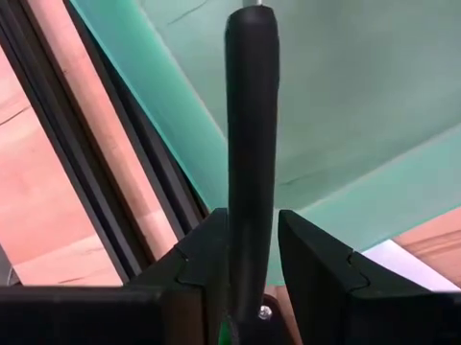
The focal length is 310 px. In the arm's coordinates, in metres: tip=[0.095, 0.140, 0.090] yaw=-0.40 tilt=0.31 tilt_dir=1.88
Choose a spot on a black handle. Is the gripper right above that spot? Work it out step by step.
Black handle: at (252, 34)
Spot straight below the gripper: (253, 229)
Offset right in the image ~ 0.002 m
Offset up in the image ~ 0.059 m
Image right, in the arm's axes = (cos(yaw), sin(yaw)) = (cos(-0.40), sin(-0.40)) = (0.921, -0.389)
Image up, in the arm's axes = (-sin(yaw), cos(yaw)) = (0.389, 0.921)
Move = offset right * image right + offset up * image up = 0.002 * (0.921, -0.389) + 0.059 * (0.389, 0.921) = (0.025, 0.054) m
New position = tip + move = (0.095, 0.140) + (0.025, 0.054) = (0.120, 0.194) m
Distance to move = sqrt(0.025**2 + 0.054**2) = 0.060 m
Lined up (within 0.02 m)? 0.060 >= 0.02, so no
